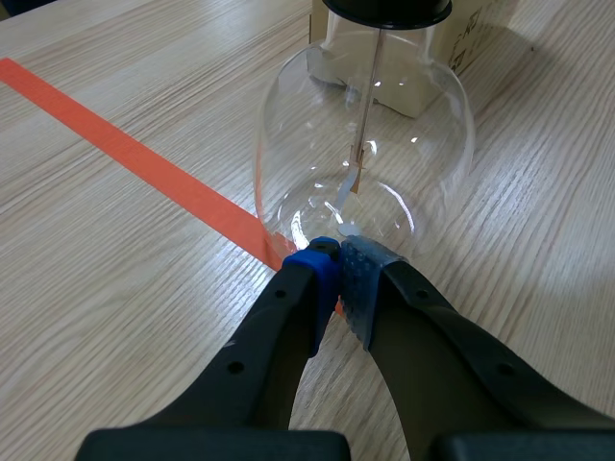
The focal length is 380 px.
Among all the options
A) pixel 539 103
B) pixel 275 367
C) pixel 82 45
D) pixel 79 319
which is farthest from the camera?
pixel 82 45

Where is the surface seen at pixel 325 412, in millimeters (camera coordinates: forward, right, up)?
(154, 6, -71)

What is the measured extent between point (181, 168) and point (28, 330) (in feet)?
0.380

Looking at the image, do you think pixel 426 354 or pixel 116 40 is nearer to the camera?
pixel 426 354

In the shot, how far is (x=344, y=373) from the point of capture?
16.3cm

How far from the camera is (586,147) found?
25.0 centimetres

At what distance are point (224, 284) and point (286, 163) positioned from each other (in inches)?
3.31

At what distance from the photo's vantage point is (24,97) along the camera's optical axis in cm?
26.9

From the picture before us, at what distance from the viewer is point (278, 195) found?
21.6 cm

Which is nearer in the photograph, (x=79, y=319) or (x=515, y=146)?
(x=79, y=319)

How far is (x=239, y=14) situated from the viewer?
0.343m

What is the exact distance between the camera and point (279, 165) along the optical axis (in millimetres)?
227

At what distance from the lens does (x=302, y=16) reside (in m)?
0.343

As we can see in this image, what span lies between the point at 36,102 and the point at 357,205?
0.241 meters

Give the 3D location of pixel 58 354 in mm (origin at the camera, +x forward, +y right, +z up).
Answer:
(165, -112, -51)

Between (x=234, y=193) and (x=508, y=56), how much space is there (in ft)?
0.859

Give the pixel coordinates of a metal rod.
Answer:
[370, 87]

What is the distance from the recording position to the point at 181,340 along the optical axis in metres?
0.170
